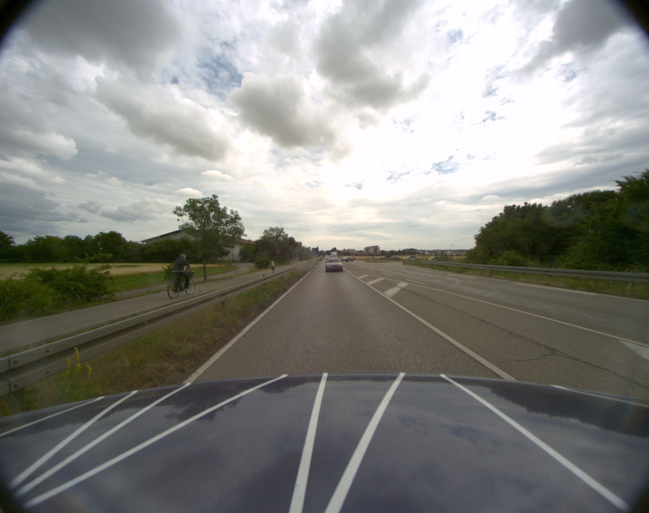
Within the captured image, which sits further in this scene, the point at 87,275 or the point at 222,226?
the point at 222,226

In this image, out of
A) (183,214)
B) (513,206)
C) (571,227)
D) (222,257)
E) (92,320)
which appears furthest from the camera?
(222,257)

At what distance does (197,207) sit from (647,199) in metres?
27.8

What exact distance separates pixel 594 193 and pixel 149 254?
77668 mm

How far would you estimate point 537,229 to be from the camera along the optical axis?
901 inches

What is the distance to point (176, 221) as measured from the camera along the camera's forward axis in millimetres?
16473

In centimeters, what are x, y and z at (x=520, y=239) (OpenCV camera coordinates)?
(1886, -186, 2205)

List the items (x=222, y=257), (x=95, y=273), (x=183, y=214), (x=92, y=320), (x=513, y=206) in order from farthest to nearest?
(x=222, y=257), (x=513, y=206), (x=183, y=214), (x=95, y=273), (x=92, y=320)

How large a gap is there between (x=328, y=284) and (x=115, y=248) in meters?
62.1

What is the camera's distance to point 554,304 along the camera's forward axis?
696 centimetres

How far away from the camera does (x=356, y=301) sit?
27.3ft

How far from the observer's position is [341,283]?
13690 mm

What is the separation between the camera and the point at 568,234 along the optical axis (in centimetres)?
2197

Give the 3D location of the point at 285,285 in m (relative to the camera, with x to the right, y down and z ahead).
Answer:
(-2.02, 1.34, 11.49)

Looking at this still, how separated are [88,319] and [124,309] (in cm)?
126

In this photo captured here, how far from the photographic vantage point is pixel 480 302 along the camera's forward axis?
297 inches

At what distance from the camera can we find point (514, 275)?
1270cm

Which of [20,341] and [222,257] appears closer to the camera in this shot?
[20,341]

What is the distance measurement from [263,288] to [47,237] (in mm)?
77741

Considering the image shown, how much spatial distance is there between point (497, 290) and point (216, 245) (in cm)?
1709

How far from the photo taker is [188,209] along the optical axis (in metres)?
17.3

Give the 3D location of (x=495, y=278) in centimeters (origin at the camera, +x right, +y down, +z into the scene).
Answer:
(990, 116, 1329)

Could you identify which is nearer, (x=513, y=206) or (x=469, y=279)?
(x=469, y=279)
